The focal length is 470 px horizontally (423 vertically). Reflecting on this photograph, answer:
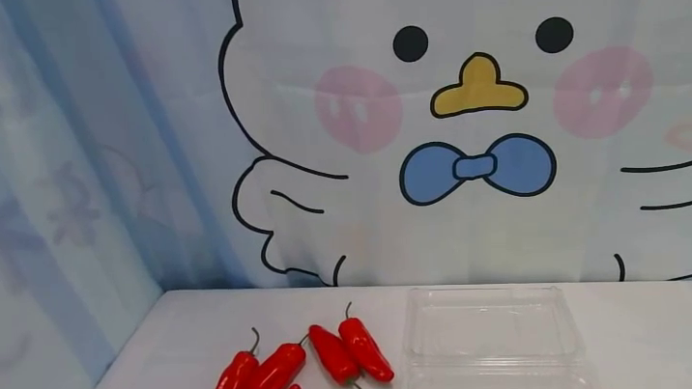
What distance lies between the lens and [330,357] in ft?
1.94

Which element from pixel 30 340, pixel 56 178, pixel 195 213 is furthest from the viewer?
pixel 195 213

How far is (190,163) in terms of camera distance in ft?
2.18

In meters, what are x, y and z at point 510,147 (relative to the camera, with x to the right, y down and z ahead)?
(0.224, -0.073, 0.630)

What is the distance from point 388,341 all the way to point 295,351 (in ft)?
0.42

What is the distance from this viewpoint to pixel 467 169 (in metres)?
0.65

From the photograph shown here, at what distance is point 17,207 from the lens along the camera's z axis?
0.54m

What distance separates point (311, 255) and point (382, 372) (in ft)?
0.91

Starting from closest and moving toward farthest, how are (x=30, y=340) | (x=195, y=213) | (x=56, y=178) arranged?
(x=30, y=340), (x=56, y=178), (x=195, y=213)

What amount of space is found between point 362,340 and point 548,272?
31.8 cm

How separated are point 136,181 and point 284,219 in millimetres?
227

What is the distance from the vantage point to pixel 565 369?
53.8 centimetres

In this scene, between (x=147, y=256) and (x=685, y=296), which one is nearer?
(x=685, y=296)

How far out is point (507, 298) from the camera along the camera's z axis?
65.8cm

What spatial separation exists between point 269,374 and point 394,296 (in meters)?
0.21

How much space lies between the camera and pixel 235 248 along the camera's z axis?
751 millimetres

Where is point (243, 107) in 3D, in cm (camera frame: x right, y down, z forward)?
(-13.4, -12.6, 67.1)

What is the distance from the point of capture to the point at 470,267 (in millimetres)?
708

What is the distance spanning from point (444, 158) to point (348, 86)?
0.16 metres

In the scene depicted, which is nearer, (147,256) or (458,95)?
(458,95)

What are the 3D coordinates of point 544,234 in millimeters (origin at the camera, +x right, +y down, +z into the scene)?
(297, 64, 672)

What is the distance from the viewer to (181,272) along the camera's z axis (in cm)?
83.6

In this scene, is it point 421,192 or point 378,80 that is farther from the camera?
point 421,192
